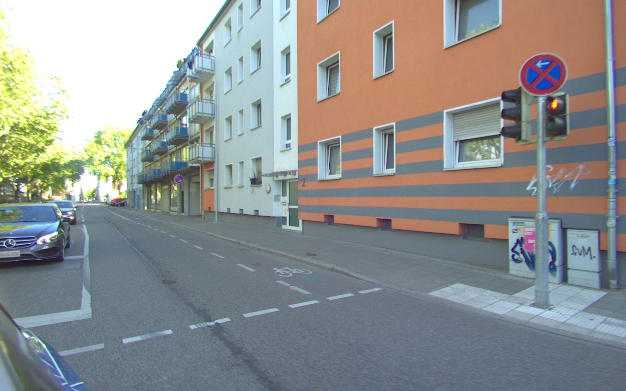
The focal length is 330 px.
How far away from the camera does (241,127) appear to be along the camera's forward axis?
17827 mm

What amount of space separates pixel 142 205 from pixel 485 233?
48621mm

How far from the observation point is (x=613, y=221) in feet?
16.8

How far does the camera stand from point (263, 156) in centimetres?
1518

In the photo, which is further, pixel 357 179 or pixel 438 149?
pixel 357 179

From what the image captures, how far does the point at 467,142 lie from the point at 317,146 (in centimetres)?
515

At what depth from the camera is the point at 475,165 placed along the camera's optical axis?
7274 mm

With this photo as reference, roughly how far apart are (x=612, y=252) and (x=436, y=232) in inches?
125

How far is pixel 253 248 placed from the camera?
10648mm

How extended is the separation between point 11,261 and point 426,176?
35.0ft

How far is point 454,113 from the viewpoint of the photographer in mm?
7668

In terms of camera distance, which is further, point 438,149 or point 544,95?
point 438,149

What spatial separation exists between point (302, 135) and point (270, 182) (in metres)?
3.13

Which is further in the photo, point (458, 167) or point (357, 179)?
point (357, 179)

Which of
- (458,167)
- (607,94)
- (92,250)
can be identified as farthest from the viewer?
(92,250)

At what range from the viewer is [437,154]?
7701mm

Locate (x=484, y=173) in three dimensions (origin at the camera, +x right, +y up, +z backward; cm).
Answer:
(368, 43, -679)

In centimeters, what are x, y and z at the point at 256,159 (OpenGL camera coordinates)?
(-253, 169, -1600)

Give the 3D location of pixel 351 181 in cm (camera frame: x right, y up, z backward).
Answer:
(136, 37, -1010)

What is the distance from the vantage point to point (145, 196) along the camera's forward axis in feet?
153

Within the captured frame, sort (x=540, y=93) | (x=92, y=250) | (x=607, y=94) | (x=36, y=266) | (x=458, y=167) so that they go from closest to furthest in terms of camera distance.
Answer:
(x=540, y=93), (x=607, y=94), (x=458, y=167), (x=36, y=266), (x=92, y=250)

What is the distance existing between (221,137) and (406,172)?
14247 mm

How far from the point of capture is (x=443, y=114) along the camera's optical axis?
299 inches
